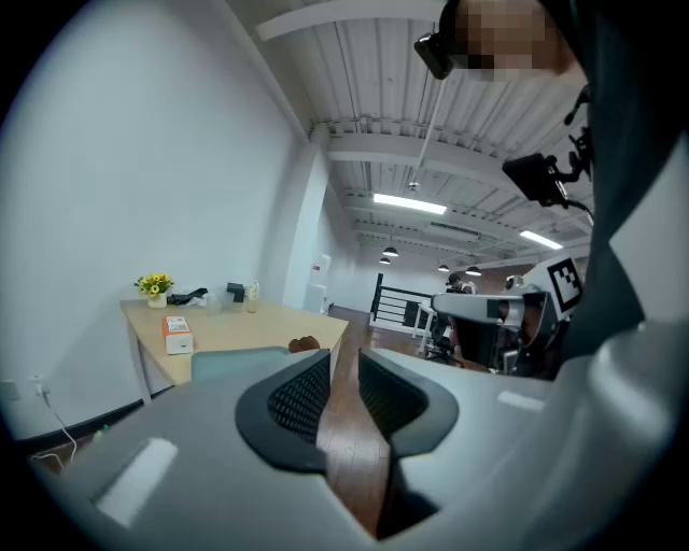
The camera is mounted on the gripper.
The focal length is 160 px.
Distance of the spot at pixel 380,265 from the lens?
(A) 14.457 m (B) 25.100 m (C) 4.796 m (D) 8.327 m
(C) 4.796 m
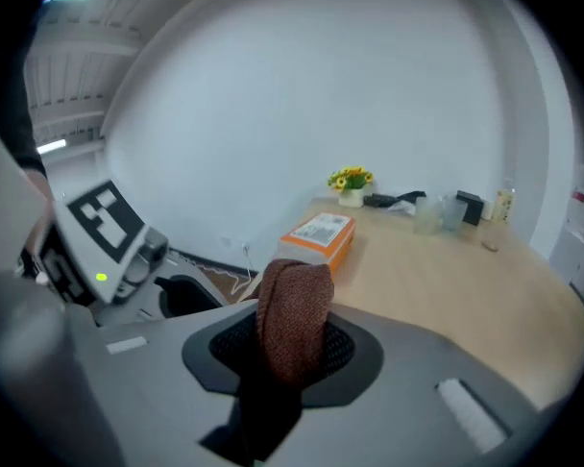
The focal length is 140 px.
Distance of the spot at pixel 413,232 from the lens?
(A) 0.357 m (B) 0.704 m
(A) 0.357 m
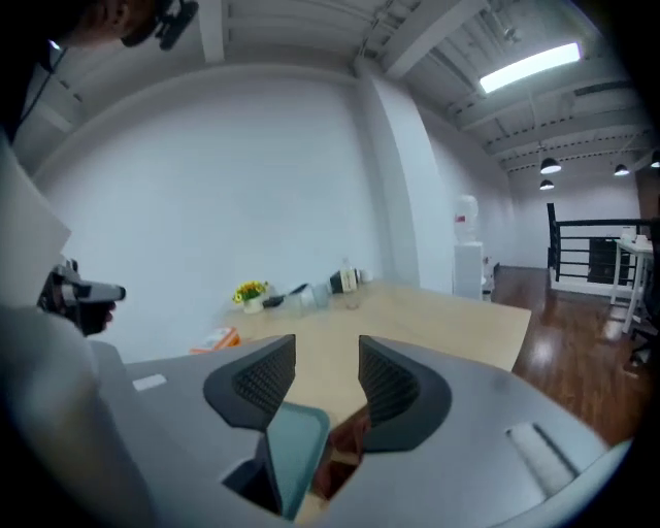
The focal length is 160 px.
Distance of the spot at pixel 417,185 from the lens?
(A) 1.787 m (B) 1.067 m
(B) 1.067 m
